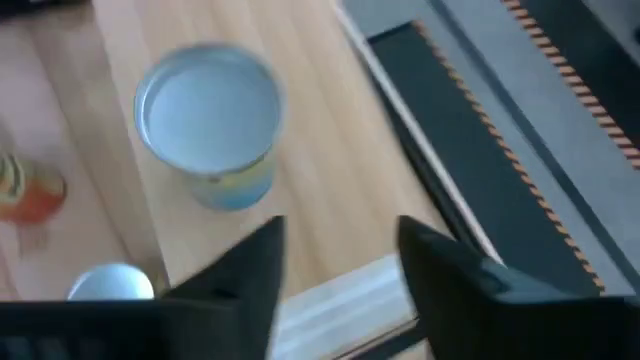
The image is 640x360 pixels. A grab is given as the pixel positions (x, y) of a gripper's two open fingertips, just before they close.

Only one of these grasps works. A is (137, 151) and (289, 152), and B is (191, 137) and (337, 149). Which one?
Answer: A

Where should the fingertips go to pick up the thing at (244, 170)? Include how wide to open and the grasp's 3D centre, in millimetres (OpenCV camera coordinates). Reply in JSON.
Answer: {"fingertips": [[141, 153], [287, 116]], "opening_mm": 90, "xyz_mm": [-61, -29, 200]}

